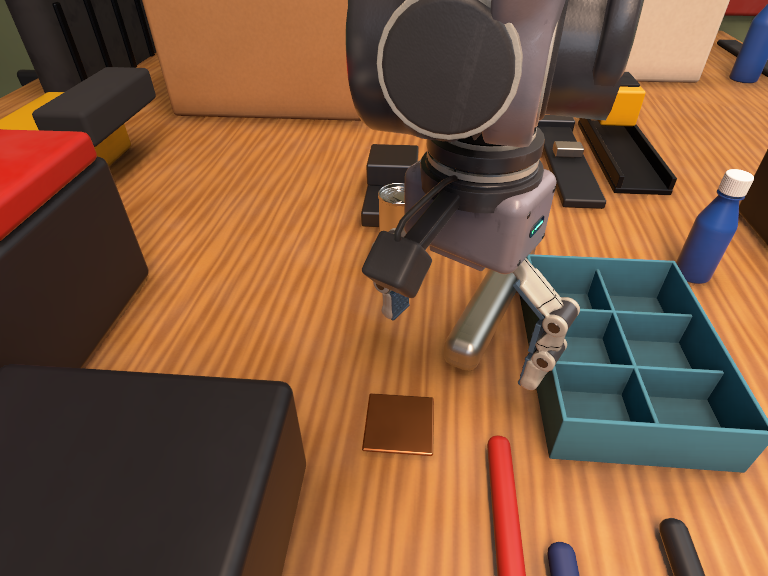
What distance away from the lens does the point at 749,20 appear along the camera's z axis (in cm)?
122.0

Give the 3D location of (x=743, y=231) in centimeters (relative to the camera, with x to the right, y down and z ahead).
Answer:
(40.2, -6.3, 56.4)

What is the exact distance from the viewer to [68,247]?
15.23 inches

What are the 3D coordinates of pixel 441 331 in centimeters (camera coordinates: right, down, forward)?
(5.1, 3.8, 44.6)

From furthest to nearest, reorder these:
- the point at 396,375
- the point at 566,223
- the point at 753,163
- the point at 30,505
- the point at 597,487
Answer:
the point at 753,163, the point at 566,223, the point at 396,375, the point at 597,487, the point at 30,505

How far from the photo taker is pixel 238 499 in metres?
0.235

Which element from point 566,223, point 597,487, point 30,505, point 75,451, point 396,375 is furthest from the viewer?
point 566,223

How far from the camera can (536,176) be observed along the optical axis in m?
0.276

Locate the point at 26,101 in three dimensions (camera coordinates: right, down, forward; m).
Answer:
(-0.633, -0.330, 0.893)

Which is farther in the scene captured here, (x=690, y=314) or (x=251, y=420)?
(x=690, y=314)

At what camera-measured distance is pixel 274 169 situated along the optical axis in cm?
68.7

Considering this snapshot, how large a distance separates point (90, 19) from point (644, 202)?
963 millimetres

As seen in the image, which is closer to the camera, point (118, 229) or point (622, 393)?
point (622, 393)

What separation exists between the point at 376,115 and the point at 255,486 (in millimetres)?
181

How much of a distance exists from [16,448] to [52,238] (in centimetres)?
17.3

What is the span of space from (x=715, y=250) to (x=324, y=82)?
0.577 m

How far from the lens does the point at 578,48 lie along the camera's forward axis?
13.4cm

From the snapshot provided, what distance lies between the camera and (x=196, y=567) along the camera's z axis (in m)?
0.213

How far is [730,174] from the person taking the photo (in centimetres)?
43.5

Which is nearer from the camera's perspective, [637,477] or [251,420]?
[251,420]

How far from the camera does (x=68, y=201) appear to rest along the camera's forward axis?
38.4 centimetres

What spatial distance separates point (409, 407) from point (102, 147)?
0.563 meters

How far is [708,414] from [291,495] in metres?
0.306
